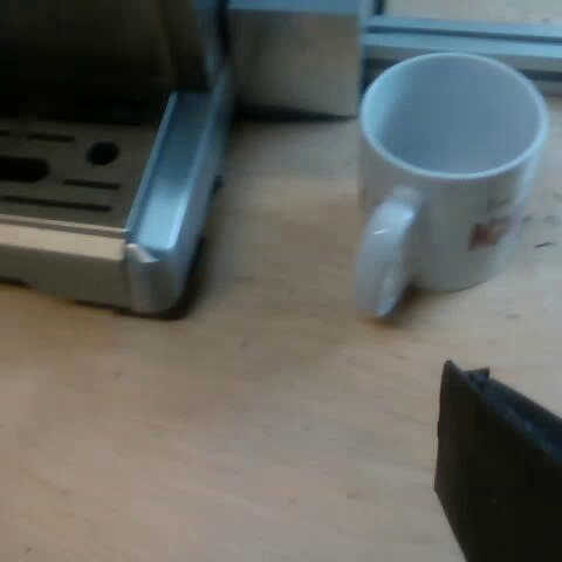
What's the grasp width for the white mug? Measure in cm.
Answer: roughly 7.5 centimetres
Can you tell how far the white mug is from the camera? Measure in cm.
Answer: roughly 30.3 centimetres
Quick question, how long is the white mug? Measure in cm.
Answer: roughly 11.8 centimetres
